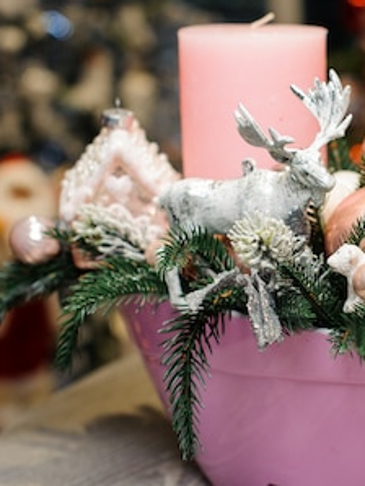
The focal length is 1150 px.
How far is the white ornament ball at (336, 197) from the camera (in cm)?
86.5
